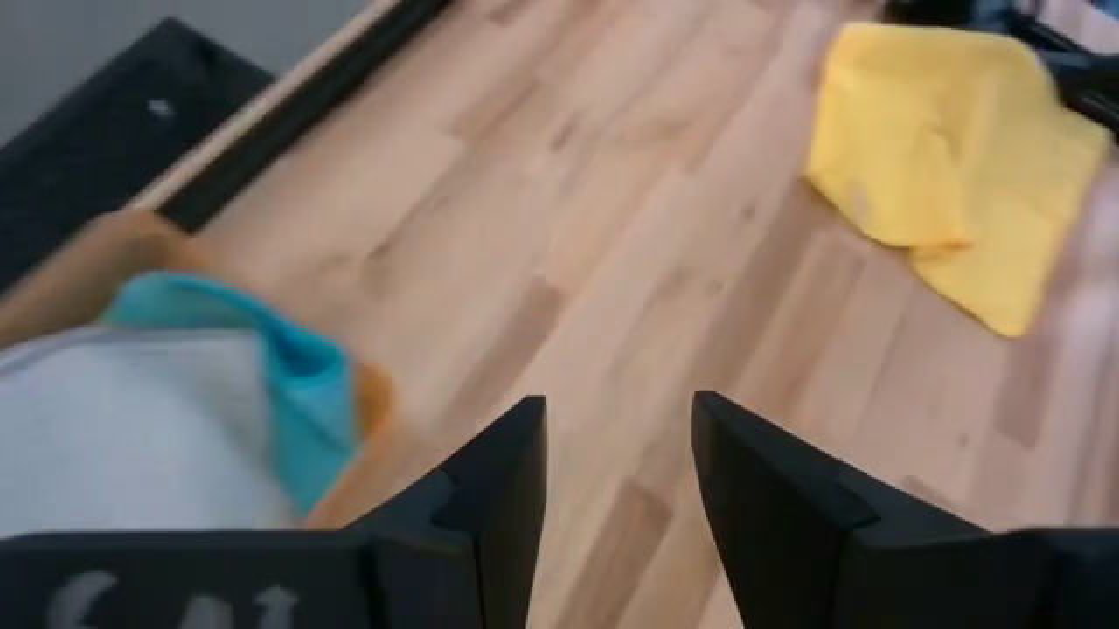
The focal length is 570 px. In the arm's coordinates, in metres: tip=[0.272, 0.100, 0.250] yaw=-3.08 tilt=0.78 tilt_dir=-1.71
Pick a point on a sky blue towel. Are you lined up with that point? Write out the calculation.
Sky blue towel: pixel (298, 378)
Where the gripper would land, going straight down: (500, 520)
Gap right in the image ~ -0.110 m
Gap up in the image ~ 0.060 m
Image right, in the arm's axes = (cos(yaw), sin(yaw)) = (cos(-3.08), sin(-3.08)) = (-0.998, -0.062)
Image up, in the arm's axes = (-sin(yaw), cos(yaw)) = (0.062, -0.998)
Move = gap right * image right + gap up * image up = -0.110 * (-0.998, -0.062) + 0.060 * (0.062, -0.998) = (0.114, -0.053) m
Goal = tip + move = (0.272, 0.100) + (0.114, -0.053) = (0.386, 0.047) m
Length of the move = sqrt(0.114**2 + (-0.053)**2) = 0.126 m
Lined up (within 0.02 m)? 0.126 >= 0.02, so no
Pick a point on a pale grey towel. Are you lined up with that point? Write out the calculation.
Pale grey towel: pixel (123, 428)
Where the gripper would land, going straight down: (500, 520)
Gap right in the image ~ -0.180 m
Gap up in the image ~ 0.031 m
Image right, in the arm's axes = (cos(yaw), sin(yaw)) = (cos(-3.08), sin(-3.08)) = (-0.998, -0.062)
Image up, in the arm's axes = (-sin(yaw), cos(yaw)) = (0.062, -0.998)
Move = gap right * image right + gap up * image up = -0.180 * (-0.998, -0.062) + 0.031 * (0.062, -0.998) = (0.182, -0.020) m
Goal = tip + move = (0.272, 0.100) + (0.182, -0.020) = (0.454, 0.080) m
Length of the move = sqrt(0.182**2 + (-0.020)**2) = 0.183 m
Lined up (within 0.02 m)? 0.183 >= 0.02, so no
